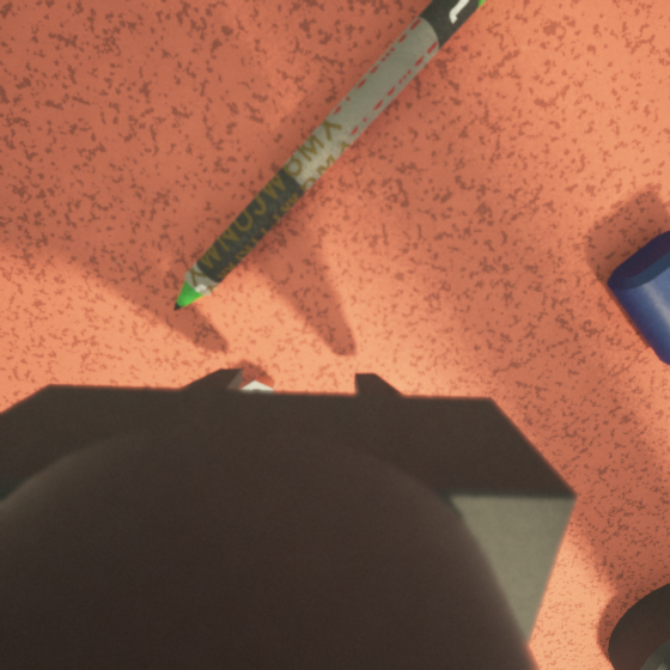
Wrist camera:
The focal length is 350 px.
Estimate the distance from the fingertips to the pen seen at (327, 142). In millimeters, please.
About 77 mm.
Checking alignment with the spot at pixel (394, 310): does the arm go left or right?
Right.
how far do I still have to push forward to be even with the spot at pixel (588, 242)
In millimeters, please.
About 9 mm.
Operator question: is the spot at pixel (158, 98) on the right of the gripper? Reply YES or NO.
NO.
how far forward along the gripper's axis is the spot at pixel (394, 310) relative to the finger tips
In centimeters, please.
About 0.9 cm.
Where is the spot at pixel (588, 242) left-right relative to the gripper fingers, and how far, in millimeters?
103 mm right.
